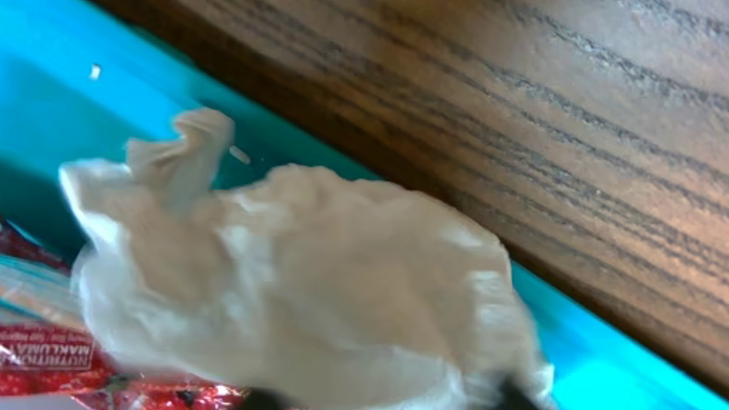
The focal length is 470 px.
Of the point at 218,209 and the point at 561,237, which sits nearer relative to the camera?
the point at 218,209

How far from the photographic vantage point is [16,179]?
12.1cm

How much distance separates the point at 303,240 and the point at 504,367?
0.044m

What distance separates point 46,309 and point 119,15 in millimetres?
64

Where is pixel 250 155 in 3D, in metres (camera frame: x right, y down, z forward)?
(-0.026, -0.011, 0.107)

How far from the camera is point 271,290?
3.12 inches

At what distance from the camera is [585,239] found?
0.108 metres

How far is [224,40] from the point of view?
101 millimetres

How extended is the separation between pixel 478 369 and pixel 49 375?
3.57 inches

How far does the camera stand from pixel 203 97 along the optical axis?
0.322 ft

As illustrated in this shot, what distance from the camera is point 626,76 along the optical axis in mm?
92

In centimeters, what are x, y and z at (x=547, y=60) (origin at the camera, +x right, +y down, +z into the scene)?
(3.7, -2.9, 9.3)

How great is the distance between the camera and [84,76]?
106 millimetres

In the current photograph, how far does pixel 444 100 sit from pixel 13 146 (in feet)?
0.341

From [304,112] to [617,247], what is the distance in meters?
0.081

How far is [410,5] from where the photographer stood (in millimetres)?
92

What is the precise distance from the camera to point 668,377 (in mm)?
105

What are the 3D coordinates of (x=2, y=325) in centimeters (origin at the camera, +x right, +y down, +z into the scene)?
(-7.6, 2.5, 10.0)

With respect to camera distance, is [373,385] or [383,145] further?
[383,145]

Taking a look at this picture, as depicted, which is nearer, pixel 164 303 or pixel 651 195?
pixel 164 303
